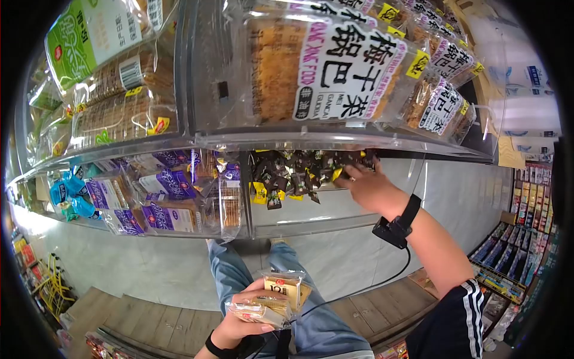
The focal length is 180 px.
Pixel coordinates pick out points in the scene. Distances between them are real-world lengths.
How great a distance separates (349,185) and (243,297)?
0.280 m

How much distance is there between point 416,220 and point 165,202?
14.37 inches

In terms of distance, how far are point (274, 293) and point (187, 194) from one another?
0.573 feet

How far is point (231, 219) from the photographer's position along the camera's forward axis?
8.94 inches

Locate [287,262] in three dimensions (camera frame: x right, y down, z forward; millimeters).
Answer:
(-4, 343, 753)

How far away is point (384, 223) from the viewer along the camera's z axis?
276mm

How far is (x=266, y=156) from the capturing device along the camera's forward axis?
338mm

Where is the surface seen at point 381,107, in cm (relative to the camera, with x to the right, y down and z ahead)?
(5.6, -4.5, 9.3)

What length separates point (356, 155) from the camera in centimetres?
38.2

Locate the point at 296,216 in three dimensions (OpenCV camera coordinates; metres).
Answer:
(0.044, 0.175, 0.963)

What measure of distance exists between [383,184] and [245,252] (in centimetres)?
90.6

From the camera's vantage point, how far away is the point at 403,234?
23.7 cm

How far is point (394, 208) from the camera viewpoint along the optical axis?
256 millimetres

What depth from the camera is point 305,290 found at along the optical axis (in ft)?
0.729

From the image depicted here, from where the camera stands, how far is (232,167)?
0.218m

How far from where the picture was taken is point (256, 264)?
3.279 ft
